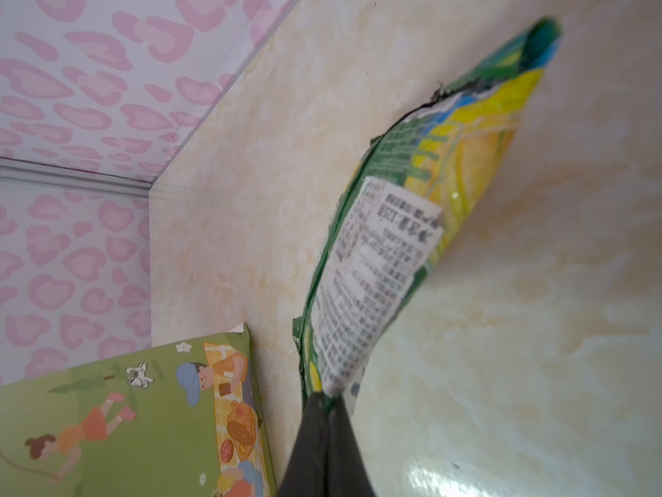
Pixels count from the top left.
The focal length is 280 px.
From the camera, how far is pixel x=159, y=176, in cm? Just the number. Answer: 62.6
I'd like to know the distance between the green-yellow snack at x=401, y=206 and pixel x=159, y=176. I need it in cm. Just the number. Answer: 70.2
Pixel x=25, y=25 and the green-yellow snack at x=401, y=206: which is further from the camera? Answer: pixel x=25, y=25
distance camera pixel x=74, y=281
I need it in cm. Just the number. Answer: 59.3
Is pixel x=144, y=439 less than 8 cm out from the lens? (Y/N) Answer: N.
